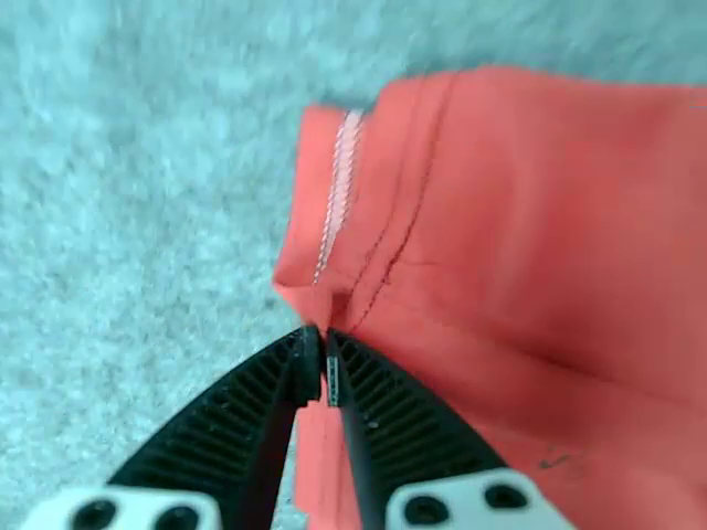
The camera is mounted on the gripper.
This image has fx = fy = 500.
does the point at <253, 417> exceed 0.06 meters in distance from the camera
yes
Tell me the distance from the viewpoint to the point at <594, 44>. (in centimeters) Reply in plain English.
Along the camera's viewing axis, the point at <594, 44> is 13.5 centimeters out.
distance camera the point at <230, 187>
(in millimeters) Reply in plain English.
The point at <230, 187> has a depth from the camera of 145 millimeters.
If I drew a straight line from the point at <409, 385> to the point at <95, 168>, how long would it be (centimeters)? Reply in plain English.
The distance separating the point at <409, 385> and the point at <95, 168> is roughly 10.6 centimeters.
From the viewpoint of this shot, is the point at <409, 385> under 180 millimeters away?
yes
